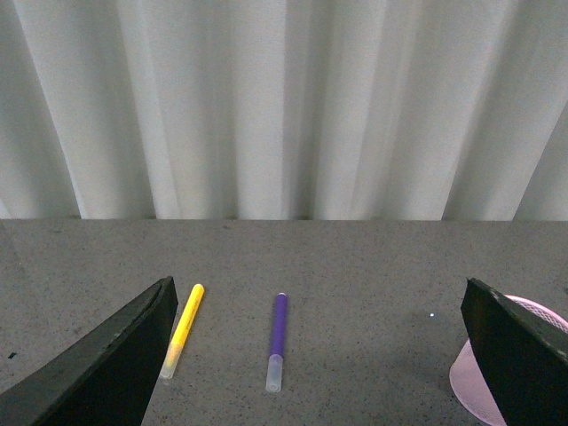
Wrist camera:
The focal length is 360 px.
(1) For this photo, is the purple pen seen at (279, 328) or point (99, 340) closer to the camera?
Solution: Point (99, 340).
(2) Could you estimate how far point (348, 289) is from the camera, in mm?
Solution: ~494 millimetres.
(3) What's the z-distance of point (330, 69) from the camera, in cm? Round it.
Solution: ~53 centimetres.
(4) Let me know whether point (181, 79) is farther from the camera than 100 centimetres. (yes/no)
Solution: No.
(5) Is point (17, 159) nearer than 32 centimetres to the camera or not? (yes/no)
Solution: No.
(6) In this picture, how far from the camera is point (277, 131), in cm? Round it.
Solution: ~55 centimetres.
